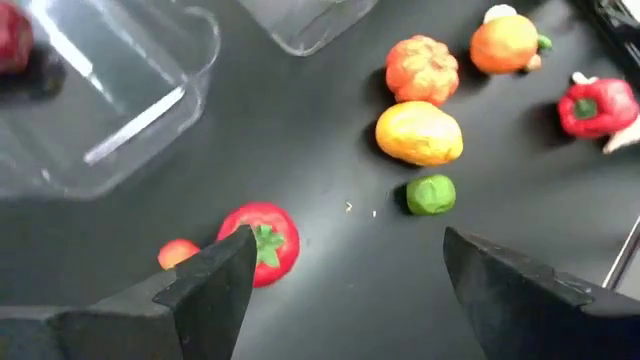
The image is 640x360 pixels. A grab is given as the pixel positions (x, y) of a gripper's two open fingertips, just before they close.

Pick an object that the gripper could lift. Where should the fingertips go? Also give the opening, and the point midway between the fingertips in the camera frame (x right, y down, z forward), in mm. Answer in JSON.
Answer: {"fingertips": [[394, 193], [442, 216]], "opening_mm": 63, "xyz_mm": [105, 24, 354]}

